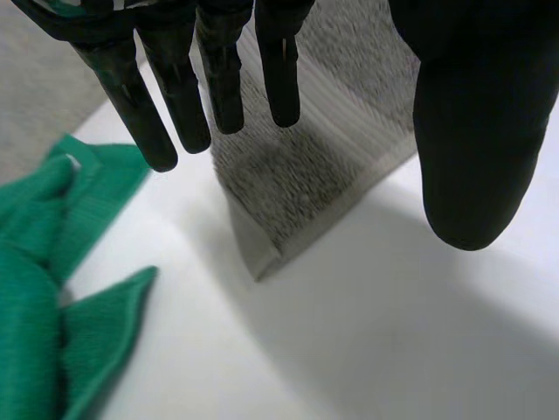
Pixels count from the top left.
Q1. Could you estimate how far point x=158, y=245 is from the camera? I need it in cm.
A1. Close to 23.5 cm.

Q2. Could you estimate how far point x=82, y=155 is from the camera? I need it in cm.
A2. Close to 39.8 cm.

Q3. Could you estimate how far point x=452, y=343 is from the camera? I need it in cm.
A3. Close to 13.0 cm.

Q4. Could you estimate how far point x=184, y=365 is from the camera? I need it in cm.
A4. Close to 16.5 cm.

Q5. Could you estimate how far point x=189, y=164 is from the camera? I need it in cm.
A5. Close to 28.0 cm.

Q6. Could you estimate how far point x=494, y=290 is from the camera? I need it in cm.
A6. Close to 13.5 cm.

